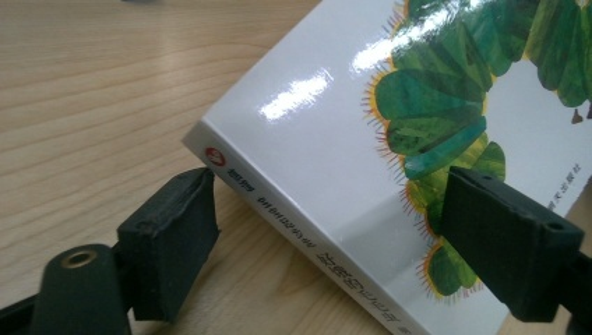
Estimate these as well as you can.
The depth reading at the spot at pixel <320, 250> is 9.7 cm.
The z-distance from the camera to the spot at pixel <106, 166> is 11.8 cm.
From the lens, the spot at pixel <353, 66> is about 8.8 cm away.
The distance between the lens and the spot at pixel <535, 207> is 6.6 cm.
